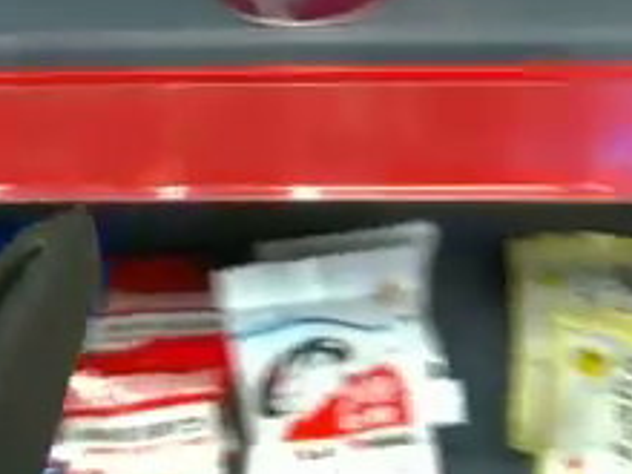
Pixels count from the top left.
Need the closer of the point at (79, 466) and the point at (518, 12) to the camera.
point at (518, 12)
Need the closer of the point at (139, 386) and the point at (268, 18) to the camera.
point at (268, 18)
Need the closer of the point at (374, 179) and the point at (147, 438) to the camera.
point at (374, 179)
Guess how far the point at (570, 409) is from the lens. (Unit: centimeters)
62.1
